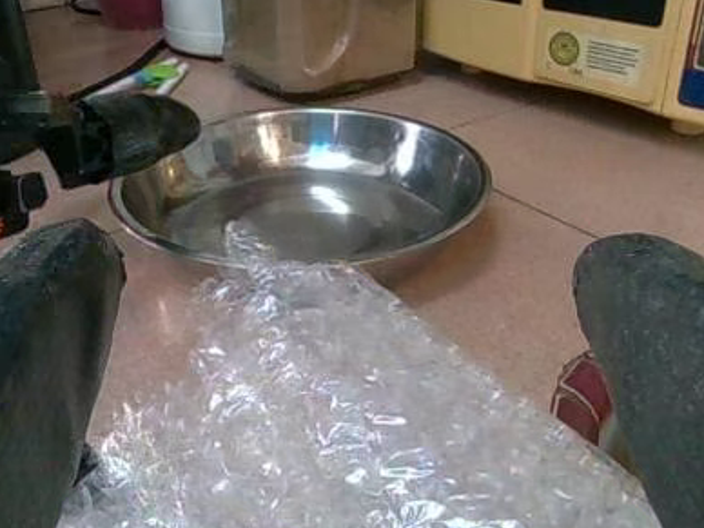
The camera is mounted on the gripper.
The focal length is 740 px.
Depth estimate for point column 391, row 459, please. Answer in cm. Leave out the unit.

14.7

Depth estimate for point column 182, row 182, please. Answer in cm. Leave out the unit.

33.7

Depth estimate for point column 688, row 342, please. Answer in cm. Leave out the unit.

7.7

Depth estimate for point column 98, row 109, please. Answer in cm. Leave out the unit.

25.9

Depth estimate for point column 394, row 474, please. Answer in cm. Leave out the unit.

14.5

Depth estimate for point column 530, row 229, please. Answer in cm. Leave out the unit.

32.6

